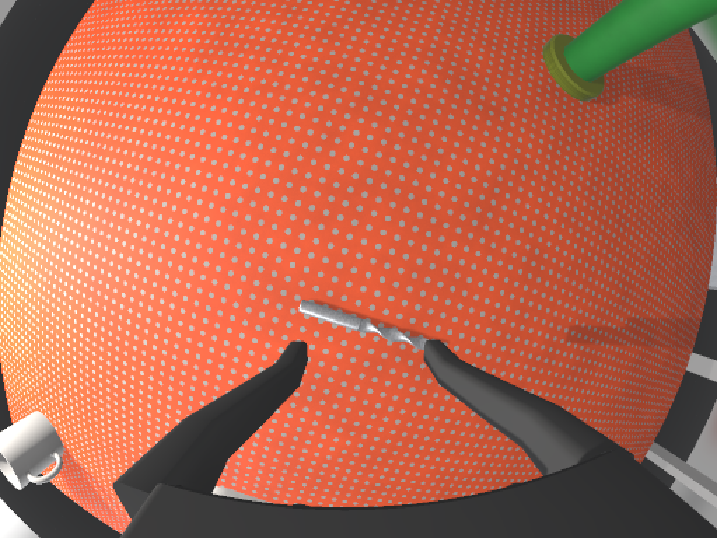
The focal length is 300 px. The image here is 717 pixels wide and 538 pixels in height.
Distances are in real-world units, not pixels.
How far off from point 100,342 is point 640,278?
662 mm

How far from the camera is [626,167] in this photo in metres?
0.26

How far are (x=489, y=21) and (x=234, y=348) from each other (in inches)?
17.30

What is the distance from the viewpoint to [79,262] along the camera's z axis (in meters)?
0.23

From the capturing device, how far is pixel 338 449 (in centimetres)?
26.4

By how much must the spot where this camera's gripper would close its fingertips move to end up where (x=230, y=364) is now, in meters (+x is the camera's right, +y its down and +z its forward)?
(-0.122, 0.044, 0.097)

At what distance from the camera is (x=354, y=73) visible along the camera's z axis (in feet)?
0.78

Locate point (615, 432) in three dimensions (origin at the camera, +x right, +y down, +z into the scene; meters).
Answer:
(0.391, 0.248, 0.292)

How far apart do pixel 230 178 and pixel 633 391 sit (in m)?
0.58

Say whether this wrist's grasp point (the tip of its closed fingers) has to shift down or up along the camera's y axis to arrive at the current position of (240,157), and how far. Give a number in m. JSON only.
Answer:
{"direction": "up", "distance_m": 0.142}

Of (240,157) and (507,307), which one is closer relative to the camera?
(240,157)

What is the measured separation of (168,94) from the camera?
0.750 feet

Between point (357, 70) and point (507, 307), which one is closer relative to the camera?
point (357, 70)

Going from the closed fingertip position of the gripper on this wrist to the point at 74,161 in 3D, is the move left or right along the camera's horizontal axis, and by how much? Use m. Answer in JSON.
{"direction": "left", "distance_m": 0.334}

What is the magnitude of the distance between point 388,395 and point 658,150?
0.51 metres

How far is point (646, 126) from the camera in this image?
0.26 meters

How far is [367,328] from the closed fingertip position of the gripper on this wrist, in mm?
93

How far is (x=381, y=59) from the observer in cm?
23.9

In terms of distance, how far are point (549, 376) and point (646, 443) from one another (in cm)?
38.1

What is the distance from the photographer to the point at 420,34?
238 mm

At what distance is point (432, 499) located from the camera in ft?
0.91

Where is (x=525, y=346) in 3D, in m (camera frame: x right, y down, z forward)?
(0.170, 0.079, 0.268)

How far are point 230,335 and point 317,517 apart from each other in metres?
0.25

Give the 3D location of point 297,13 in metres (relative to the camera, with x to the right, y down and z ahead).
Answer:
(-0.063, -0.264, 0.229)
